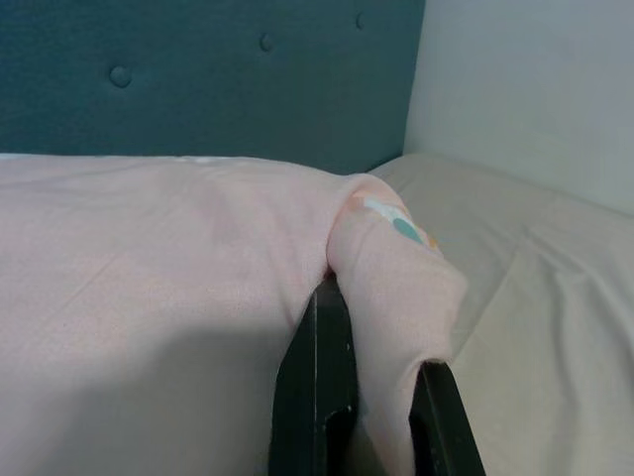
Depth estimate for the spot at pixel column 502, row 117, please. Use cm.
85.1

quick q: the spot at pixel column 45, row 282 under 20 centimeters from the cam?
Yes

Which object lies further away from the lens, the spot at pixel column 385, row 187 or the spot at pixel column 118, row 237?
spot at pixel column 385, row 187

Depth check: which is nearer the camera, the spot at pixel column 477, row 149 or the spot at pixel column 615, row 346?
spot at pixel column 615, row 346

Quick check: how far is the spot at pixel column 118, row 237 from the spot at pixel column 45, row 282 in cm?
2.0

